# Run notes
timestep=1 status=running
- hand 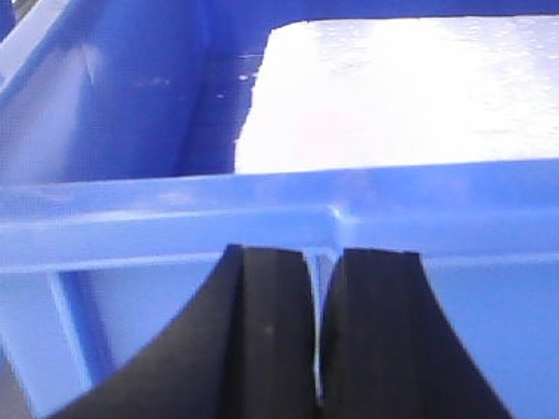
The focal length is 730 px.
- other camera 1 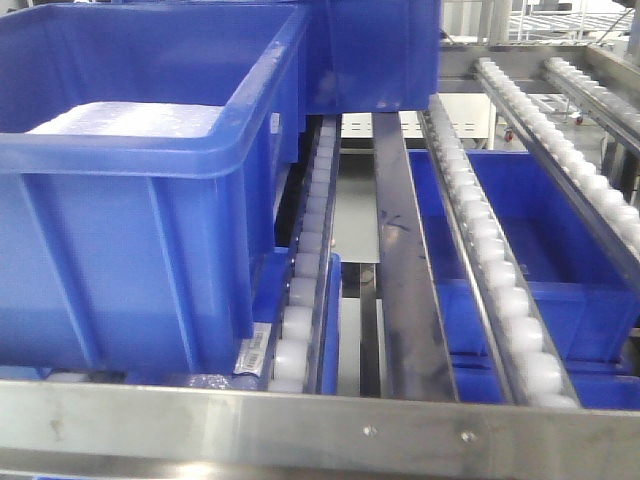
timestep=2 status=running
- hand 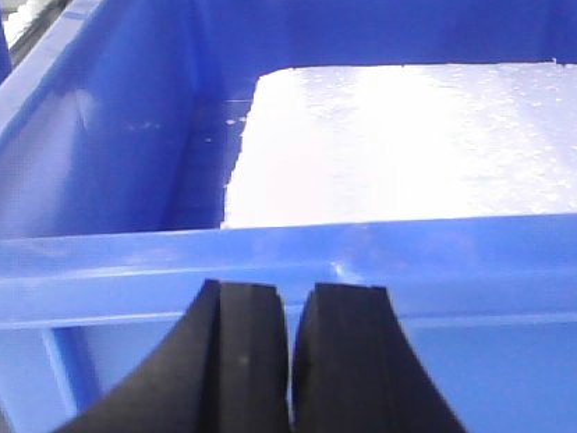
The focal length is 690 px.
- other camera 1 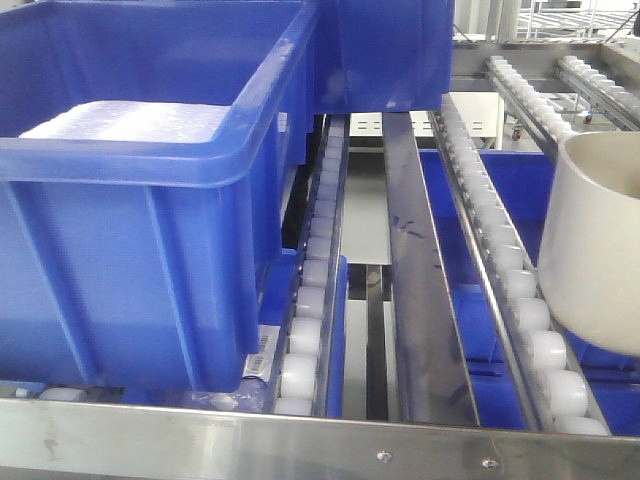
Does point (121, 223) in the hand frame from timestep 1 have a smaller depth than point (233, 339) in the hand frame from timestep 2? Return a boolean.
false

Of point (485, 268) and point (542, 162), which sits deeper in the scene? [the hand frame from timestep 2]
point (542, 162)

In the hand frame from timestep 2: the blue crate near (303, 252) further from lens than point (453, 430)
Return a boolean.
true

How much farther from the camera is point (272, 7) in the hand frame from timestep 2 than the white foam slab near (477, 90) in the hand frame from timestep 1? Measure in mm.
183 mm

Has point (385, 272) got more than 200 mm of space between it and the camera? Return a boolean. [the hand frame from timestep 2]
false

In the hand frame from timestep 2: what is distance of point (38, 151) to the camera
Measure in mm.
about 251 mm

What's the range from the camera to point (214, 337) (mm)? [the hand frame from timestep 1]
about 91 mm

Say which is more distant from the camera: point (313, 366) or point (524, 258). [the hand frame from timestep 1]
point (524, 258)

